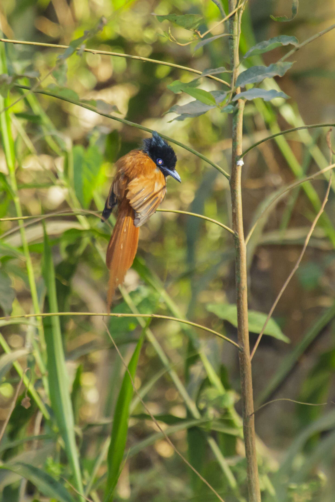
1. What distance is the grass blade at <59, 370> from the camera at? Reply in plain English.
It's about 69.0 cm away.
2. Quick one: the bird or the pointed leaf at <252, 320>, which is farther out from the camera? Reply in plain English.
Farther: the pointed leaf
3. Pixel <125, 250> and pixel <58, 399>: which one is nearer to the camera? Reply in plain English.
Pixel <125, 250>.
4. Tell me how far into the scene pixel <49, 322> sits, measured from the camera. Reply in plain English.
Its depth is about 69.6 cm.
5. For this image, determine the depth of pixel <116, 195>. Reply in plain English.
About 64.8 cm from the camera.
6. how far away is the bird at <136, 202> from the pointed leaf at <252, 320>
Reply in plain English.
It's about 19.3 cm.
